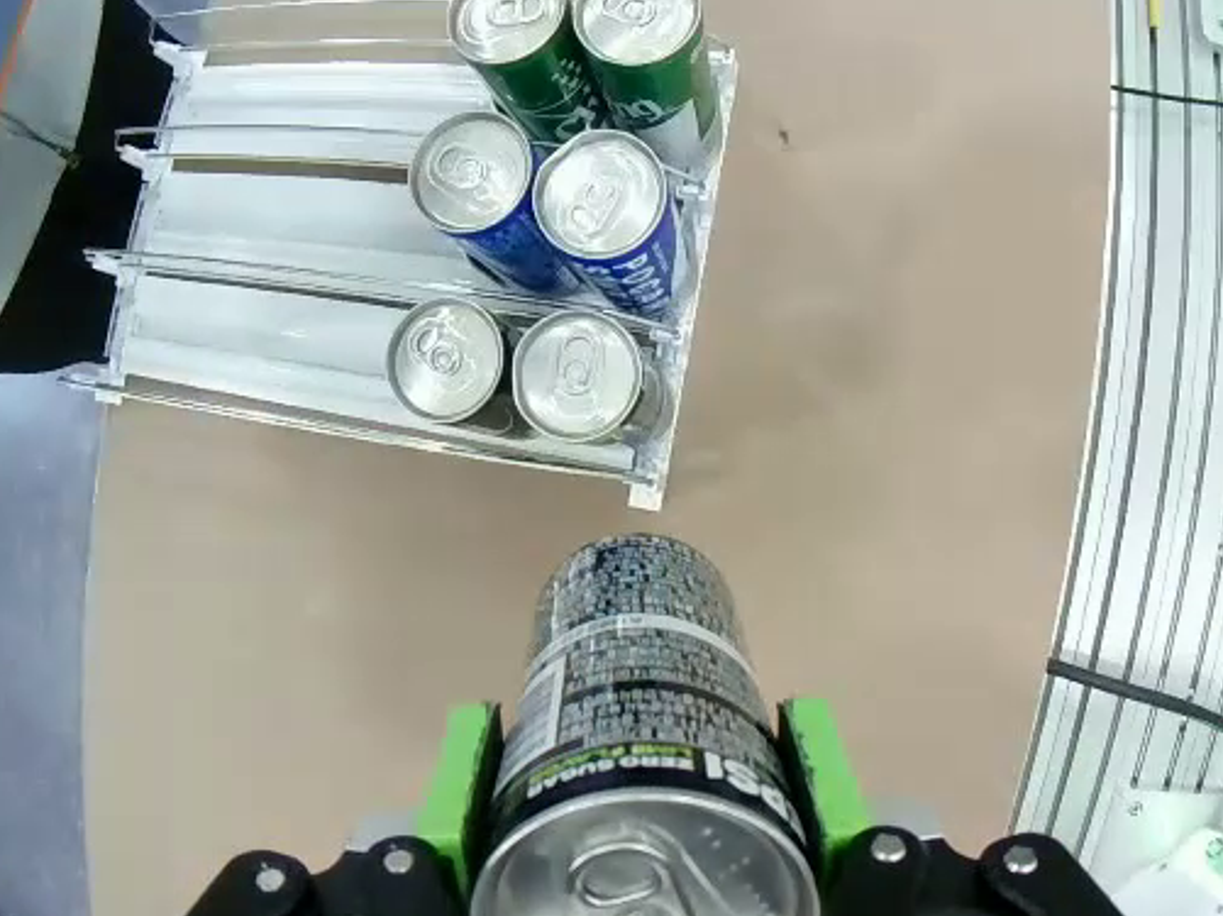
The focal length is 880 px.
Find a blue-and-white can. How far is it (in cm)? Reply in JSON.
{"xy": [601, 194], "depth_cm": 32.3}
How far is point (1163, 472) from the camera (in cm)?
55.2
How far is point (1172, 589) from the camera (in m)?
0.549
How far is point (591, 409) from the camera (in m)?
0.340
